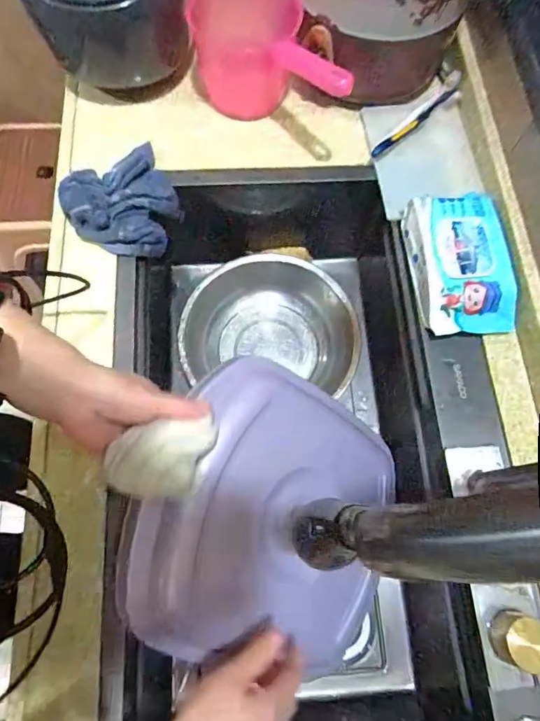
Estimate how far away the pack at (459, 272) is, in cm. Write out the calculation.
Edge pixels: (445, 197), (476, 334)
True size ~ 17.7 cm
Apparent size = sqrt((476 - 445)**2 + (334 - 197)**2) = 140 px
Focal length ~ 450 px
Distance from the camera = focal length * true size / apparent size = 450 * 17.7 / 140 = 56.9 cm
